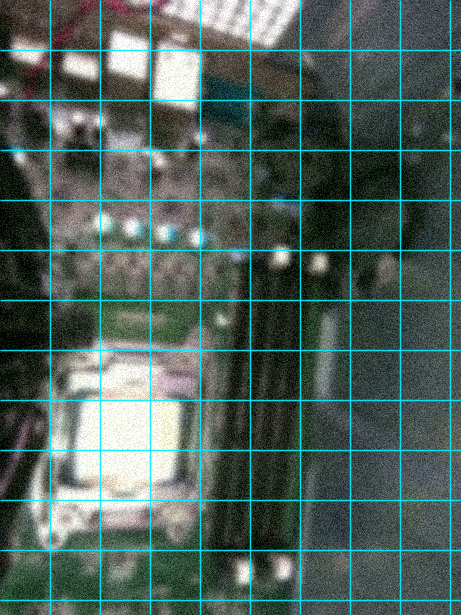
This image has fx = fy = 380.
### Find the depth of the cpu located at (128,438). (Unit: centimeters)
It's roughly 16.7 cm from the lens.

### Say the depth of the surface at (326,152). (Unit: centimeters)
19.8 cm, roughly.

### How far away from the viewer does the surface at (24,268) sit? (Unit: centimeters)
The surface at (24,268) sits about 9.9 cm away.

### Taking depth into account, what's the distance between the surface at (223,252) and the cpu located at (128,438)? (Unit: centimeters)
About 9.5 cm apart.

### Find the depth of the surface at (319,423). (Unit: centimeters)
Estimated at 19.4 cm.

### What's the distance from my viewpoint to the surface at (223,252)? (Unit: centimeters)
Roughly 18.4 cm from the viewpoint.

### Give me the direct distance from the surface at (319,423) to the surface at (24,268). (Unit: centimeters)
Around 15.6 cm, point to point.

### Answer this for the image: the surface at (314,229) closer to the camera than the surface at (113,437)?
No.

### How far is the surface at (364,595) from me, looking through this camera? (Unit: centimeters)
I'd estimate 15.3 cm.

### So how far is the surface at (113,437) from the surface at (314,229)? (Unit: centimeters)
About 14.0 cm, straight-line.

